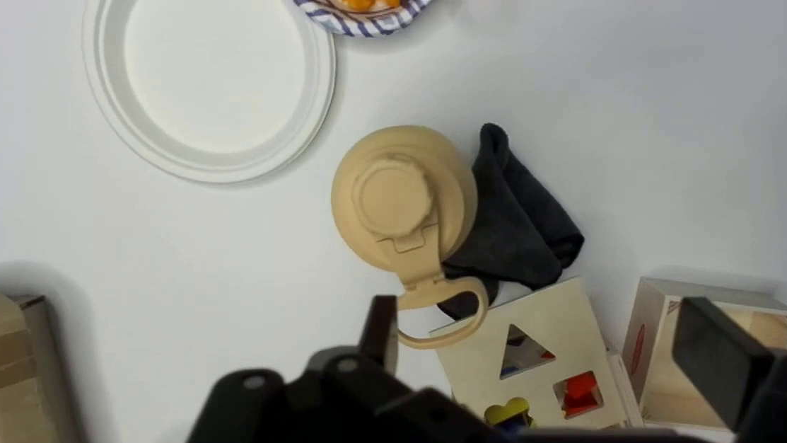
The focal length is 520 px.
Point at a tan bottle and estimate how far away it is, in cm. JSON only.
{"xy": [402, 185], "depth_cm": 24.7}
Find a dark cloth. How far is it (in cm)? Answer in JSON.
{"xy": [522, 245], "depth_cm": 47.1}
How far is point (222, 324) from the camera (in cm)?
53.8
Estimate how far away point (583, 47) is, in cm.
47.6
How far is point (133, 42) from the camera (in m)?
0.471
